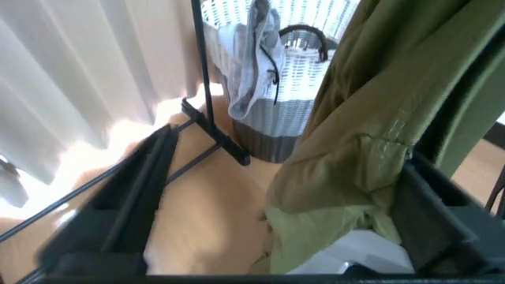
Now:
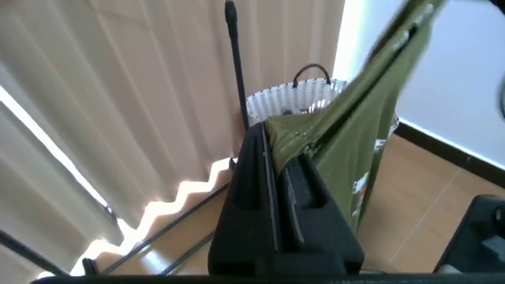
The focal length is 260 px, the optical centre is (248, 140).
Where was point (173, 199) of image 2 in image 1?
[105, 147]
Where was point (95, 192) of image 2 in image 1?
out of view
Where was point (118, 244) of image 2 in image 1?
[22, 204]
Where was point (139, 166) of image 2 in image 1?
[41, 92]
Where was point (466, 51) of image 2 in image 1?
out of view
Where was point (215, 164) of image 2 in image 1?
[161, 105]
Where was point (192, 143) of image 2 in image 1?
[127, 67]
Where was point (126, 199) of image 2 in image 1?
[27, 141]
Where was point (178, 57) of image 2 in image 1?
out of view
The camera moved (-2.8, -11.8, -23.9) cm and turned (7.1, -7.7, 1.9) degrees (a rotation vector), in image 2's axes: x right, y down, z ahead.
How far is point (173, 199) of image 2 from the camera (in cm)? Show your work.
Match in image 1: (105, 147)
Lens distortion: small
Without the rotation = (105, 147) rotated by (-7.1, 7.7, -1.9) degrees = (147, 182)
Parallax in x = 147 − 173 = -26 px
Pixels from centre = 147 − 248 = -101 px
Depth = (focal length × move right − pixels from centre × move ahead) ÷ parallax = (260 × (-2.8) − (-101) × (-23.9)) ÷ (-26) = (-728 − 2413.9) ÷ (-26) = -3141.9 ÷ (-26) = 120.8 cm
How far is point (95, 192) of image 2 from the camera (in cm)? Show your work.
Match in image 1: out of view, so can't triangulate
Estimated depth ≈ 91.5 cm
